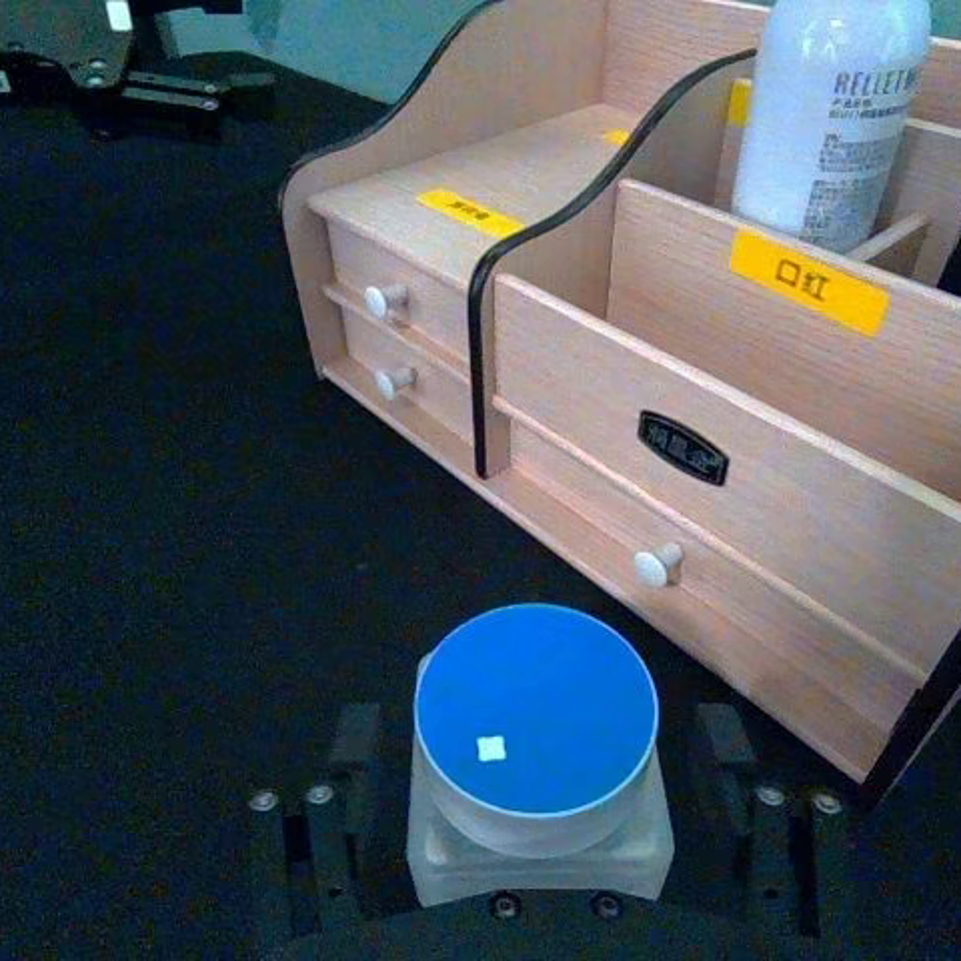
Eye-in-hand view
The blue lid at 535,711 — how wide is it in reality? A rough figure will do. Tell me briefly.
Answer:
It measures about 5 cm.
